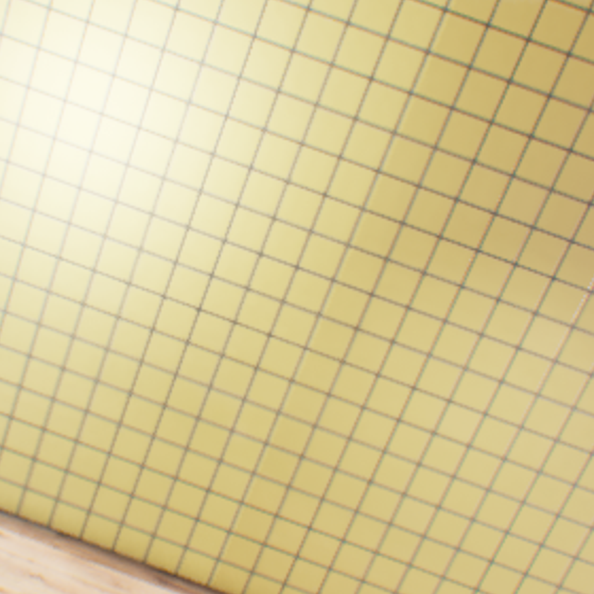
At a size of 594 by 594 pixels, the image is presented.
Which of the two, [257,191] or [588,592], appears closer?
[257,191]

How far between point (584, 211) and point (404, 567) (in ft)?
8.30

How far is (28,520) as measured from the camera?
4553mm

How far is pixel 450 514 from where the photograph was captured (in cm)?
459

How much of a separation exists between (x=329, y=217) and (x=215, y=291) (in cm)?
82

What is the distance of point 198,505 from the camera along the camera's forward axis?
4.55 meters

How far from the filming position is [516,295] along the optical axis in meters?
4.18

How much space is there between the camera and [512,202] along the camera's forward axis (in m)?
4.02

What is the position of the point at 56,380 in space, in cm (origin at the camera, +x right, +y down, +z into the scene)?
(-158, 54, 428)

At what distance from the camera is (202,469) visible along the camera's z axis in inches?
176

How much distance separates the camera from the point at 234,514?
15.0ft

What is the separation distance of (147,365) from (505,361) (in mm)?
2192

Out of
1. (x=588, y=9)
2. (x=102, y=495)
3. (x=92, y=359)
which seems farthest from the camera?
(x=102, y=495)

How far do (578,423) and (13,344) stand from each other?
354 cm

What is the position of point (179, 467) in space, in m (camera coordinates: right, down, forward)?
(-0.80, 1.11, 4.47)

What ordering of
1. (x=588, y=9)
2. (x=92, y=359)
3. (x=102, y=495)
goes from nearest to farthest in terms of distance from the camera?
(x=588, y=9) < (x=92, y=359) < (x=102, y=495)

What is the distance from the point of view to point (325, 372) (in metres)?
4.29

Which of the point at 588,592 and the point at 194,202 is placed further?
the point at 588,592

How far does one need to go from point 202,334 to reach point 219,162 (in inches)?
42.2

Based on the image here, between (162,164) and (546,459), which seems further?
(546,459)

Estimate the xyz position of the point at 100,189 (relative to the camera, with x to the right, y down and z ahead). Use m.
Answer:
(-1.19, -0.65, 3.93)

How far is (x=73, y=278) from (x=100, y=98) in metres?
1.12

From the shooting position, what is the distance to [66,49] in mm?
3697
